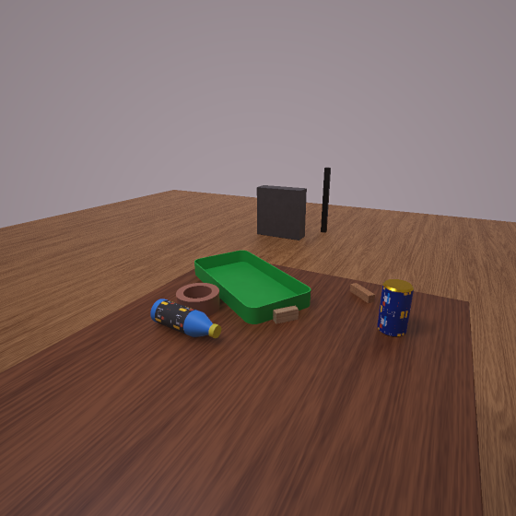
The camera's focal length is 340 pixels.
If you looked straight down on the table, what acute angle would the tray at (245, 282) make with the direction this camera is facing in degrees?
Roughly 31 degrees
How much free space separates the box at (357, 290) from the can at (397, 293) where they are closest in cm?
Roughly 10.1 cm
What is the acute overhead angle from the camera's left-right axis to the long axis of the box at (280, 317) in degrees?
Roughly 21 degrees
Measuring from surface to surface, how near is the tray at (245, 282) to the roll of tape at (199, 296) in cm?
Roughly 1.5 cm
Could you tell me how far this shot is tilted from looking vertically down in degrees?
Roughly 69 degrees
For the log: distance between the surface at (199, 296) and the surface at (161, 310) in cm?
Roughly 16.1 cm
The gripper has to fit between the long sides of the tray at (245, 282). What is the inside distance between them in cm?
Roughly 19.6 cm
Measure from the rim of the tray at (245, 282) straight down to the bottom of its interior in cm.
Roughly 4.4 cm
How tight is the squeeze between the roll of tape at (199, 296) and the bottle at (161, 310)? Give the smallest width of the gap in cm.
Roughly 1.5 cm
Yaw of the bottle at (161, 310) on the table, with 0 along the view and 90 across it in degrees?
Roughly 57 degrees
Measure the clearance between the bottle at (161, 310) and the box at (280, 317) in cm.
Roughly 14.4 cm
